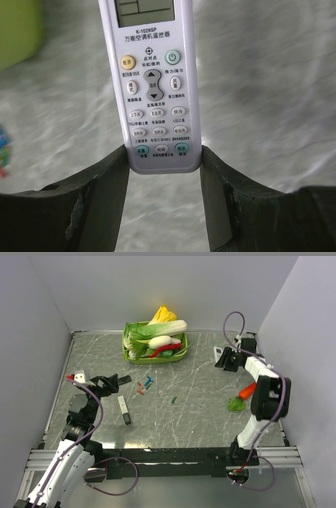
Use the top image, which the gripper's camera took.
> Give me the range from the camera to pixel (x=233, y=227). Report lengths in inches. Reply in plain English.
It's 2.6 inches away.
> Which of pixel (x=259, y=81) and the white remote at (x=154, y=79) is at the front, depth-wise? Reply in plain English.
The white remote at (x=154, y=79) is nearer.
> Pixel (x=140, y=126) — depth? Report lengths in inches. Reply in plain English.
I'd estimate 5.0 inches.
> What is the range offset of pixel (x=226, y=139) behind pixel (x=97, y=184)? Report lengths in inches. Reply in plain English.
Pixel (x=226, y=139) is 4.6 inches farther back.
